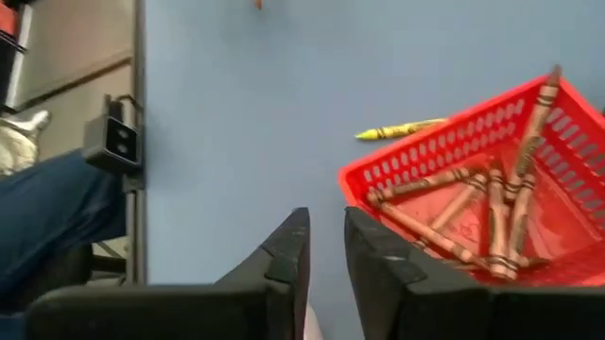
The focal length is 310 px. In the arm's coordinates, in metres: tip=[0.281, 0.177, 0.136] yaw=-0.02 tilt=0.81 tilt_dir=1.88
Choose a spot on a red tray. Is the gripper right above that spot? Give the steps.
Red tray: at (477, 136)
Going straight down, the gripper lands at: (375, 263)
Error right in the image ~ 0.081 m
Error up in the image ~ 0.082 m
Image right, in the arm's axes = (cos(yaw), sin(yaw)) = (cos(-0.02), sin(-0.02)) = (1.000, -0.020)
Image up, in the arm's axes = (-sin(yaw), cos(yaw)) = (0.020, 1.000)
Move = error right * image right + error up * image up = 0.081 * (1.000, -0.020) + 0.082 * (0.020, 1.000) = (0.083, 0.080) m
New position = tip + move = (0.281, 0.177) + (0.083, 0.080) = (0.364, 0.257) m
Distance to move = sqrt(0.083**2 + 0.080**2) = 0.115 m
Lined up (within 0.02 m)? 0.115 >= 0.02, so no
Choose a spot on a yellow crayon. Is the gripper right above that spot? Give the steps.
Yellow crayon: at (395, 131)
Going straight down, the gripper lands at: (375, 263)
Error right in the image ~ 0.026 m
Error up in the image ~ 0.107 m
Image right, in the arm's axes = (cos(yaw), sin(yaw)) = (cos(-0.02), sin(-0.02)) = (1.000, -0.020)
Image up, in the arm's axes = (-sin(yaw), cos(yaw)) = (0.020, 1.000)
Move = error right * image right + error up * image up = 0.026 * (1.000, -0.020) + 0.107 * (0.020, 1.000) = (0.028, 0.106) m
New position = tip + move = (0.281, 0.177) + (0.028, 0.106) = (0.309, 0.283) m
Distance to move = sqrt(0.028**2 + 0.106**2) = 0.110 m
Lined up (within 0.02 m)? 0.110 >= 0.02, so no
